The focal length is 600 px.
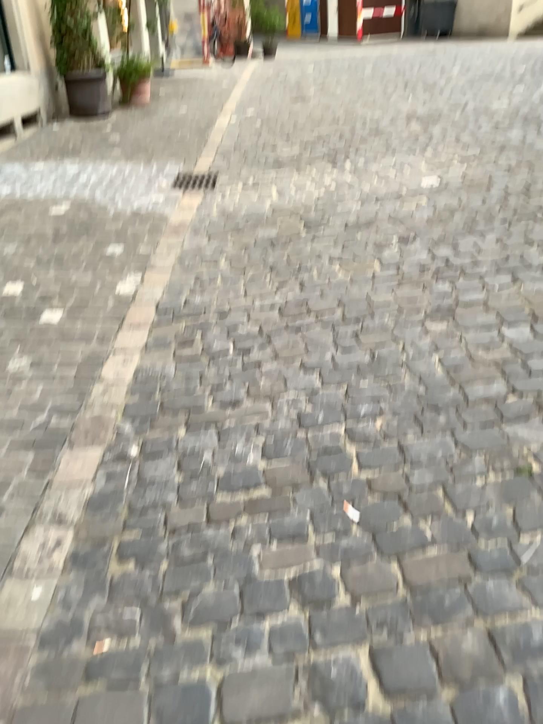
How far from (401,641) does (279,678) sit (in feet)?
1.03

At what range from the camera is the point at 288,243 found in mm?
3834

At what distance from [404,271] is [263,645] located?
89.9 inches

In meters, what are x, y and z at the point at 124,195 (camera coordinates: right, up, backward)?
(-1.19, 1.32, -4.84)

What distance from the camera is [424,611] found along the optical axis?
5.12ft

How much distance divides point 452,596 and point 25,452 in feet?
5.06

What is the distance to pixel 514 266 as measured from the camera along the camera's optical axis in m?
3.24

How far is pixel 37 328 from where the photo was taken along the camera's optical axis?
2990mm

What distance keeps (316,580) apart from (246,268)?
2226 mm

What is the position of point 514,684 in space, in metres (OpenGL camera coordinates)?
(0.55, -0.74, -1.37)

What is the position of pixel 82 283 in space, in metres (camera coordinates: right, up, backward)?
(-1.09, 0.44, -3.44)

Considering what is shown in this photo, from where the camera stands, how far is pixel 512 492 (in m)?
1.87

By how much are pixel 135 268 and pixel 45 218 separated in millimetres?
1237

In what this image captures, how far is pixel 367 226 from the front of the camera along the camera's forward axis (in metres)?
3.95

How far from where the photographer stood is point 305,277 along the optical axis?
3383mm

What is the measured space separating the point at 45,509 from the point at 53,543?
0.16m

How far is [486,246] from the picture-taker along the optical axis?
11.5 feet

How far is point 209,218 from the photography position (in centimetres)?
436
